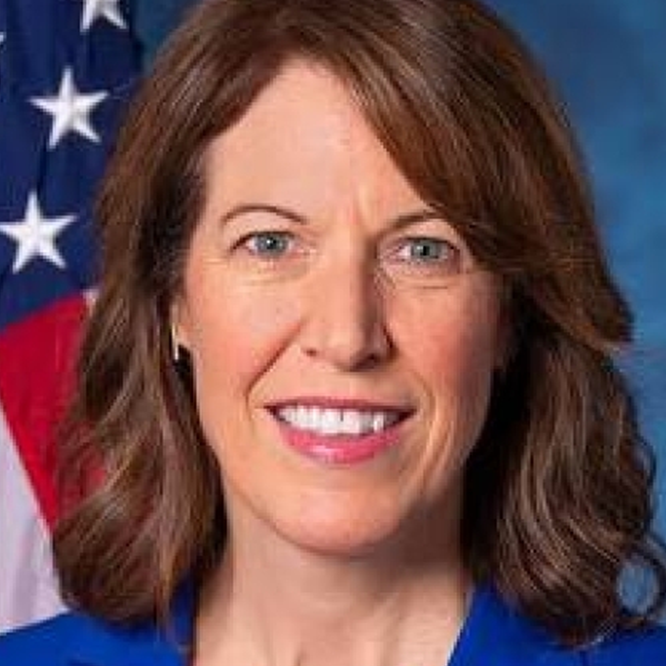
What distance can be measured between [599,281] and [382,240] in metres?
0.29

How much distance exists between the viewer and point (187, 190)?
2654mm

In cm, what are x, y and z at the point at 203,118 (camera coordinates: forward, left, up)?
(262, 13, 22)

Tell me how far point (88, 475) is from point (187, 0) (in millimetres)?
2016

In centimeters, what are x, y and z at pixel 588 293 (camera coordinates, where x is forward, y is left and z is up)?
(267, -27, 4)

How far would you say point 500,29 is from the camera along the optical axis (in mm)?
2588

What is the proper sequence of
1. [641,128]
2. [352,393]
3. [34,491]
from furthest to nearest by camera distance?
[641,128]
[34,491]
[352,393]

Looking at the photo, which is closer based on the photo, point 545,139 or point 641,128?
point 545,139

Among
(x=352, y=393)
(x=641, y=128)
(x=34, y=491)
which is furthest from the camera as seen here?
(x=641, y=128)

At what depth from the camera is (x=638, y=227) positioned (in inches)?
196

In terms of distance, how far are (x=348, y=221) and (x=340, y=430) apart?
8.5 inches

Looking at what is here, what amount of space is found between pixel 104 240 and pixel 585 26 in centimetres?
234

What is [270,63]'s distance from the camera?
2.58 metres

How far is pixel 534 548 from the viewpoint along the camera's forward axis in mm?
2742

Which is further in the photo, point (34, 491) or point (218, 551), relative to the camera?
point (34, 491)

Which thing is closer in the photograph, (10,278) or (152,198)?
(152,198)

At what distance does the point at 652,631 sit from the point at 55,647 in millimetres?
679

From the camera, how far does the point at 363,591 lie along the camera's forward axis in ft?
8.78

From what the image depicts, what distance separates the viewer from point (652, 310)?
4.97 meters

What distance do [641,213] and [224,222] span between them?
8.17 feet

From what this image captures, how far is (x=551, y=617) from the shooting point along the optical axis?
270cm

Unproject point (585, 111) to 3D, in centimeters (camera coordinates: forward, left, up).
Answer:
(499, -49, 43)

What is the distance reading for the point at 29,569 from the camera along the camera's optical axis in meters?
3.84
